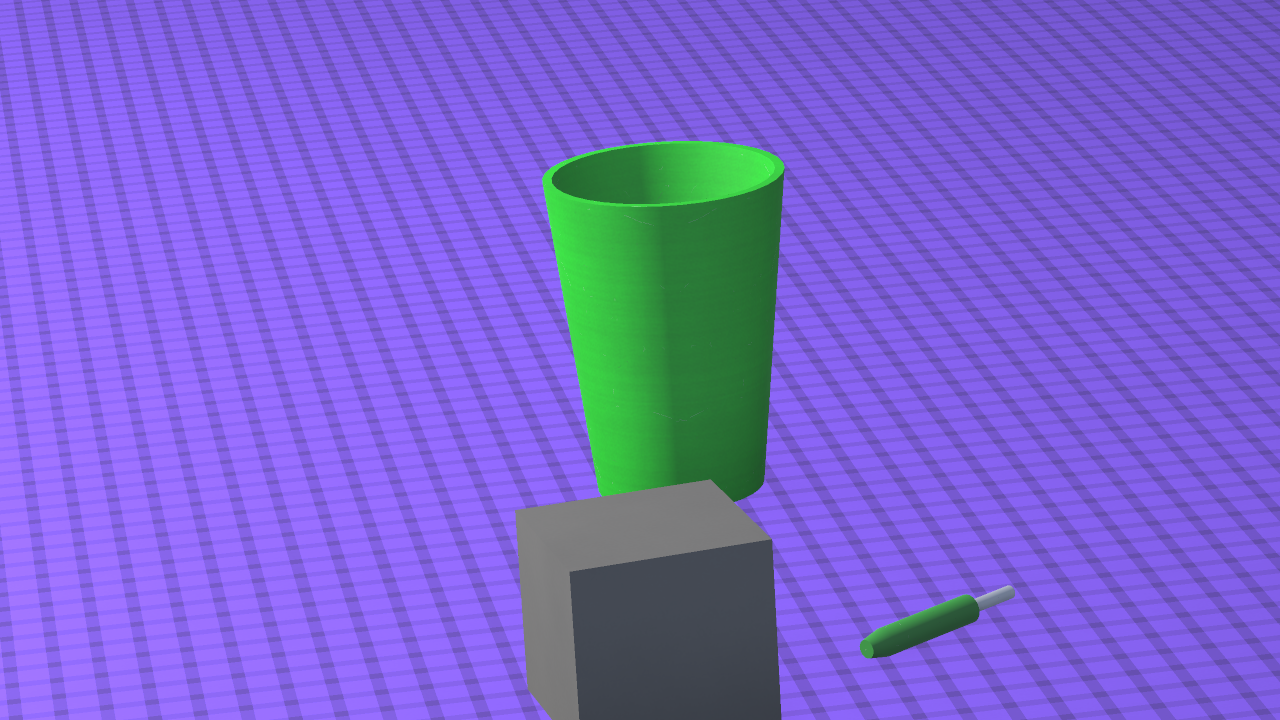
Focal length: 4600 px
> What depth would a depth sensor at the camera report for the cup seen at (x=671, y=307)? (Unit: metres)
1.42 metres
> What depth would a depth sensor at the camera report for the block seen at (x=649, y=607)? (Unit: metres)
1.26 metres
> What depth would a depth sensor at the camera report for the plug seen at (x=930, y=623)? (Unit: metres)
1.33 metres
